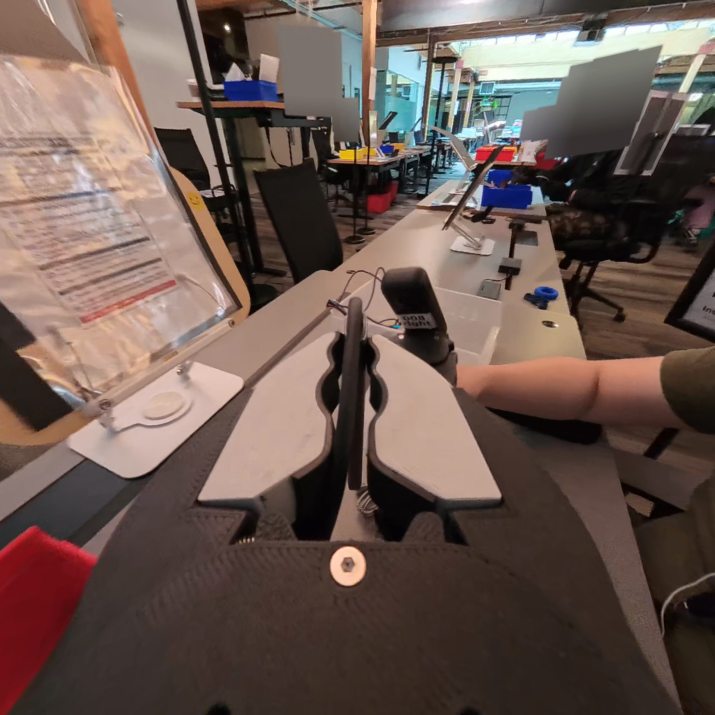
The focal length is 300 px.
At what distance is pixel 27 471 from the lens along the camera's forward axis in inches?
16.16

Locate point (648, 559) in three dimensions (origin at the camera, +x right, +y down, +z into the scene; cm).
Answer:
(37.3, 25.9, 38.5)

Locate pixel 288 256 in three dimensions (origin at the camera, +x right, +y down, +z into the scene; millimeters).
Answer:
(-245, -362, 1070)

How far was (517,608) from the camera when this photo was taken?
45mm

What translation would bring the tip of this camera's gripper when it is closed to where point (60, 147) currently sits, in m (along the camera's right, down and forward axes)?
(-0.305, -0.206, 0.164)

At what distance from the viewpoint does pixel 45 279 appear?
0.300m

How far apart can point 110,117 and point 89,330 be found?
0.810ft

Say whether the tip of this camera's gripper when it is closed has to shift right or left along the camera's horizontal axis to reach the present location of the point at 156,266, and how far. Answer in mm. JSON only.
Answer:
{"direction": "left", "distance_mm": 259}

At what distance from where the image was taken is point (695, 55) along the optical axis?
442.7cm

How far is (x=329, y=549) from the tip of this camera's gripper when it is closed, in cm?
10.1

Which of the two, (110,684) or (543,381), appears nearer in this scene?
(110,684)

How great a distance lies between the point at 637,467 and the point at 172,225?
0.865 m

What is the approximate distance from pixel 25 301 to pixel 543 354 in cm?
80.2

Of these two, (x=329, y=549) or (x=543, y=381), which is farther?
(x=543, y=381)

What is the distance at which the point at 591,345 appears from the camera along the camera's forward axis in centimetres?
190.3

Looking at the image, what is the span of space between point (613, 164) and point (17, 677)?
2.321 metres

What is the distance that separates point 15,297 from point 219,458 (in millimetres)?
364

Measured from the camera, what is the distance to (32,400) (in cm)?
28.7

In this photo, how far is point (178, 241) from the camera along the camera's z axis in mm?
413

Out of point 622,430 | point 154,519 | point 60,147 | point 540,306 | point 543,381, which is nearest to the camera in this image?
point 154,519

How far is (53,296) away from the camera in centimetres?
30.4

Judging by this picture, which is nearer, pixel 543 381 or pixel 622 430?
pixel 543 381

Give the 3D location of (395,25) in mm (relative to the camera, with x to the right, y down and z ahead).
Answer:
(612, -5378, 4854)

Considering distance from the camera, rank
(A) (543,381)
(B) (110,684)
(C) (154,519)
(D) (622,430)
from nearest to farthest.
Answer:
(B) (110,684) < (C) (154,519) < (A) (543,381) < (D) (622,430)

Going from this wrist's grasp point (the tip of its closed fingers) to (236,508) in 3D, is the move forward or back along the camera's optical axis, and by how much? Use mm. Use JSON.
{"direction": "back", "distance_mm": 81}

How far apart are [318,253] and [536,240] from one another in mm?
1016

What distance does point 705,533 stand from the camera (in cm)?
33.1
